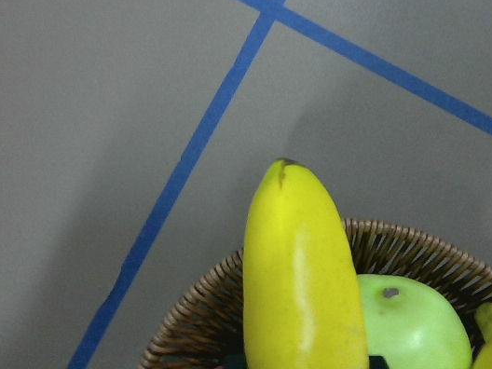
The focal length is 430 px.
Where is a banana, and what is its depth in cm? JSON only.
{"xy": [302, 308], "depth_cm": 13.6}
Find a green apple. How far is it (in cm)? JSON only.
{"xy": [414, 327], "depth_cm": 19.0}
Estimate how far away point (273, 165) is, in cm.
17.7
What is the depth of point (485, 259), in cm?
26.2
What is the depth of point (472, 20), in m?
0.273
